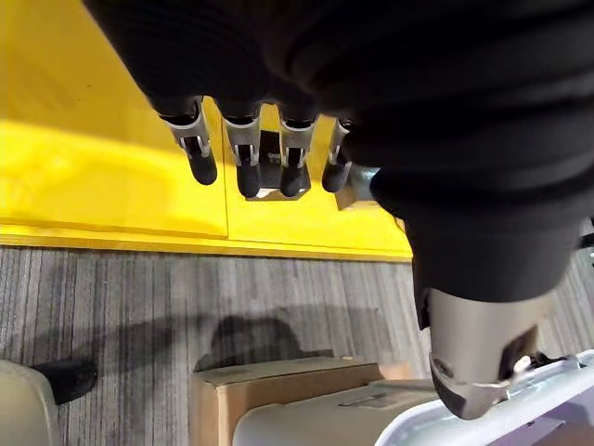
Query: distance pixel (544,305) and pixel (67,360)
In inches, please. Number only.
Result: 23.9
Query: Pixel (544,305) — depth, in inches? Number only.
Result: 2.1
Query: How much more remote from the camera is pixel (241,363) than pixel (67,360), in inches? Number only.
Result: 4.6
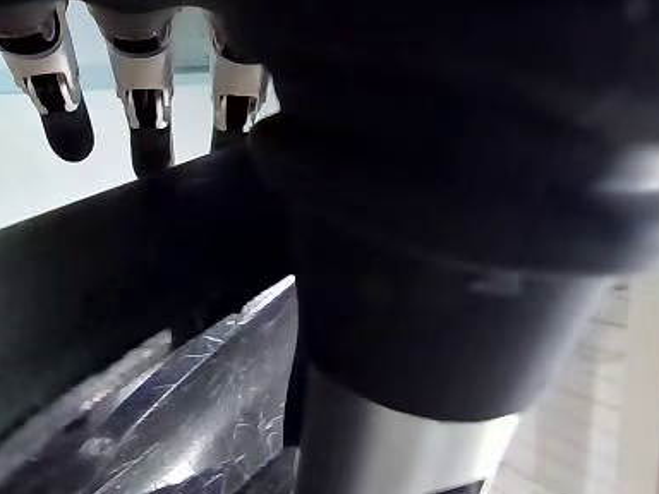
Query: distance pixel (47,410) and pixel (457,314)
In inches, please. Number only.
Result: 2.2
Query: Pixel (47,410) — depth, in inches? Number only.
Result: 2.4
